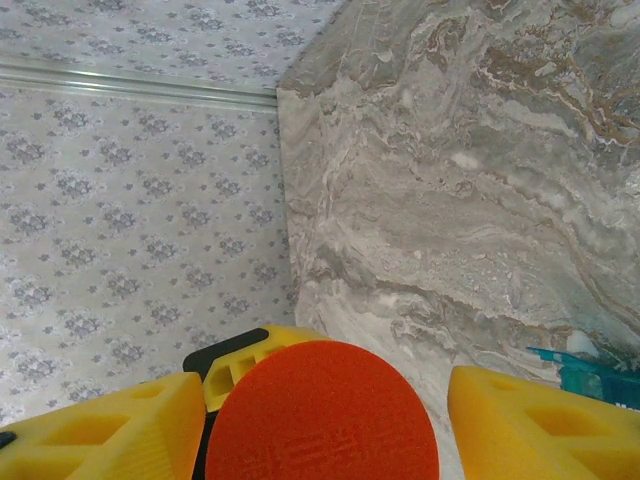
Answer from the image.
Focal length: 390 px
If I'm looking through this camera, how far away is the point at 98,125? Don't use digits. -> Sixty-seven centimetres
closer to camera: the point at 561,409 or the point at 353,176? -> The point at 561,409
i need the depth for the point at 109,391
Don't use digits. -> Sixty-five centimetres
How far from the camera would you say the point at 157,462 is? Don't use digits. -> Seven centimetres
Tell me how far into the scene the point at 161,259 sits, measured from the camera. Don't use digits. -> Seventy centimetres
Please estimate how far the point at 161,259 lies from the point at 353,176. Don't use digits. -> Thirty-nine centimetres
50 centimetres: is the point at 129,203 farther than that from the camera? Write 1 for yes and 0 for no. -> 1
